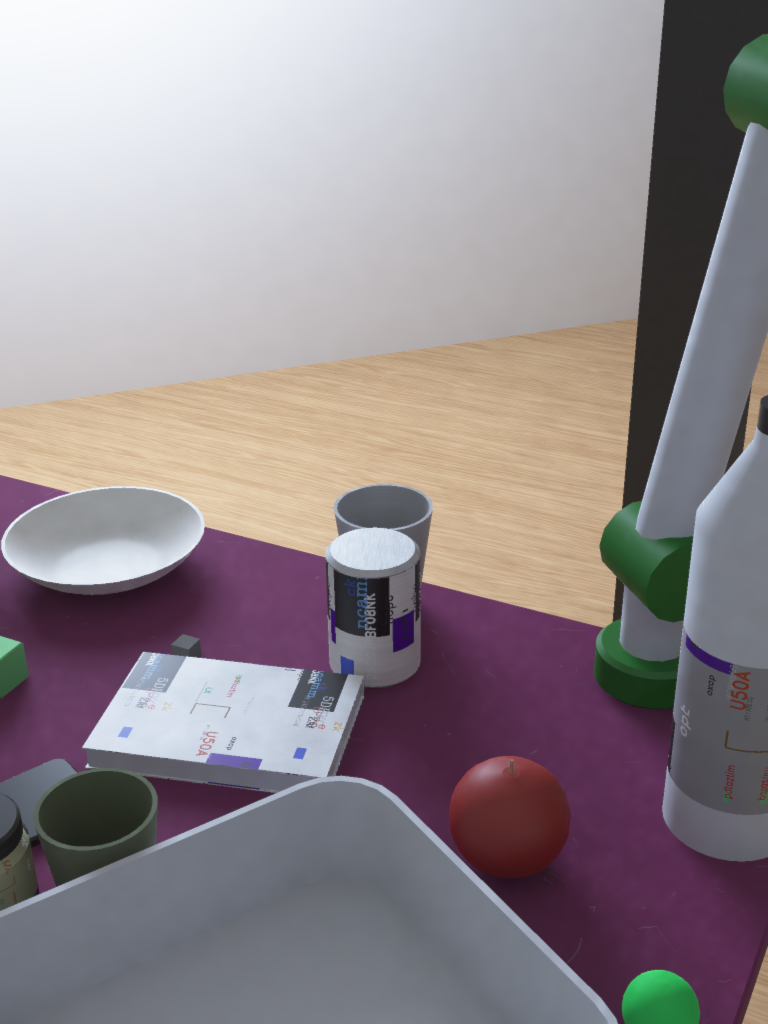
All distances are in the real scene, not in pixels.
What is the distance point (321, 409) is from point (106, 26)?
116.0cm

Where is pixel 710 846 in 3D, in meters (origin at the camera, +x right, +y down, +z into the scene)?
(0.217, 0.222, 0.872)

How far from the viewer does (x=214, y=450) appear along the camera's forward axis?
3521mm

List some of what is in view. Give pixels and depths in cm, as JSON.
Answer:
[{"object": "can", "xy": [374, 606], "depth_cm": 100.3}, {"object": "cube", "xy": [186, 646], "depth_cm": 107.1}]

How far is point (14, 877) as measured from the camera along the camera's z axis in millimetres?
765

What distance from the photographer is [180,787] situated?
94.4 centimetres

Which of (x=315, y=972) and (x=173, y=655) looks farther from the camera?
(x=173, y=655)

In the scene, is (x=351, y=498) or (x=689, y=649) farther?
(x=351, y=498)

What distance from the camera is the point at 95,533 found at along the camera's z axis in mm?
1259

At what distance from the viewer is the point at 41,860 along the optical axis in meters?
0.880

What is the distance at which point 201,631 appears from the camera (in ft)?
3.677

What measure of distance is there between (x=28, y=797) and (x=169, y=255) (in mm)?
2995

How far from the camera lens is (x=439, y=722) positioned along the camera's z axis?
100.6 centimetres

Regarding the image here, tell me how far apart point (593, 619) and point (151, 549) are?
168.5cm

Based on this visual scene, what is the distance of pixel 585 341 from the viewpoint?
4192 millimetres

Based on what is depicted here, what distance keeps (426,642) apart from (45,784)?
1.094 ft

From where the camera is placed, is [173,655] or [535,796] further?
[173,655]

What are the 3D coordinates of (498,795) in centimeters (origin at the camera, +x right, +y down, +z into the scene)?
(7.2, 17.9, 82.8)
